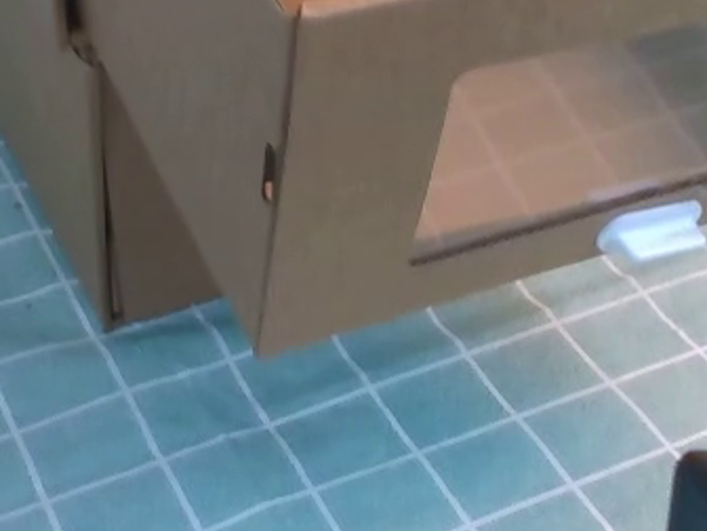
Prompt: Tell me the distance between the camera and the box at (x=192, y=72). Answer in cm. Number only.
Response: 35.3

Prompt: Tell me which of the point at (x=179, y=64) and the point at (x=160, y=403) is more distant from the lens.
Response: point at (x=160, y=403)

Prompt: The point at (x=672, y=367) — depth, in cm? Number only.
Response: 54.0

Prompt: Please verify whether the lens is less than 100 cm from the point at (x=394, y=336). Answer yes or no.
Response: yes

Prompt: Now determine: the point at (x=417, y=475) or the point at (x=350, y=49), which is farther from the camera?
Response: point at (x=417, y=475)

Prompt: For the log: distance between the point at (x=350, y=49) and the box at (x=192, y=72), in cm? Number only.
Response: 7.4

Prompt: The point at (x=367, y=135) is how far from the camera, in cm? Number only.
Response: 31.8

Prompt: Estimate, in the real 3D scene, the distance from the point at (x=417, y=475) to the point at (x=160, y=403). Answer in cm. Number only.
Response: 10.6

